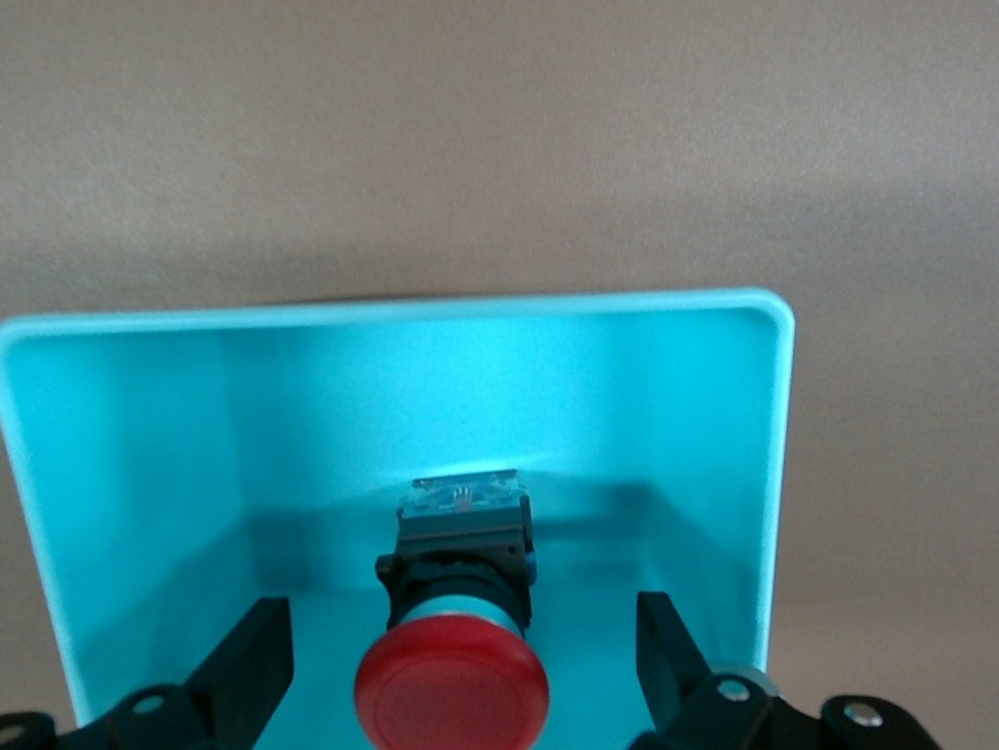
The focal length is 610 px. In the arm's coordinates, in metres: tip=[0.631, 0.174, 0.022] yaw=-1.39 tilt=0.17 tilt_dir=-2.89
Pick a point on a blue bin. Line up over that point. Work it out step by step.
Blue bin: at (216, 460)
Spot straight below the gripper: (471, 547)
Error right in the picture ≈ -0.075 m
Error up in the picture ≈ 0.035 m
Picture right, in the arm's axes = (cos(yaw), sin(yaw)) = (cos(-1.39), sin(-1.39)) = (0.180, -0.984)
Picture up, in the arm's axes = (-sin(yaw), cos(yaw)) = (0.984, 0.180)
Move = error right × picture right + error up × picture up = -0.075 × (0.180, -0.984) + 0.035 × (0.984, 0.180) = (0.021, 0.080) m
New position = tip + move = (0.631, 0.174) + (0.021, 0.080) = (0.652, 0.254) m
Distance to move = √(0.021² + 0.080²) = 0.083 m
Lined up before the move (within 0.02 m)? 0.083 ≥ 0.02, so no
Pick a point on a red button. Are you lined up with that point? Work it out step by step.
Red button: at (448, 680)
Spot straight below the gripper: (471, 547)
Error right in the picture ≈ -0.001 m
Error up in the picture ≈ 0.017 m (measured parallel to the ground, though from here the point appears below the landing spot)
Picture right, in the arm's axes = (cos(yaw), sin(yaw)) = (cos(-1.39), sin(-1.39)) = (0.180, -0.984)
Picture up, in the arm's axes = (-sin(yaw), cos(yaw)) = (0.984, 0.180)
Move = error right × picture right + error up × picture up = -0.001 × (0.180, -0.984) + 0.017 × (0.984, 0.180) = (0.017, 0.004) m
New position = tip + move = (0.631, 0.174) + (0.017, 0.004) = (0.648, 0.178) m
Distance to move = √(0.017² + 0.004²) = 0.017 m
Lined up (within 0.02 m)? 0.017 < 0.02, so yes
